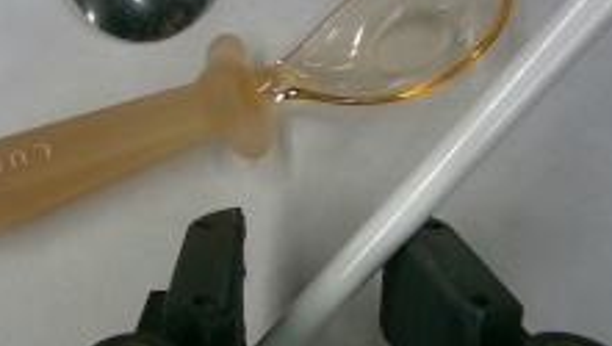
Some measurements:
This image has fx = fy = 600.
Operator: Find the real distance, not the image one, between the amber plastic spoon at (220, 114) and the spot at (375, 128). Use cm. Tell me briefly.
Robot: ~3.2 centimeters
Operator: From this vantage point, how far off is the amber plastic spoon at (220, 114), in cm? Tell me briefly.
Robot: 12.1 centimeters or so.
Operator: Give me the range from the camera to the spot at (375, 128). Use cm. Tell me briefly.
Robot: 12.6 centimeters or so.
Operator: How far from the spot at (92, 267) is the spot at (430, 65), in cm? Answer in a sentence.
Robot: The distance is about 8.3 centimeters.
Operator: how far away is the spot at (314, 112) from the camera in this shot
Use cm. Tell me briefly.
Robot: Estimated at 12.9 centimeters.
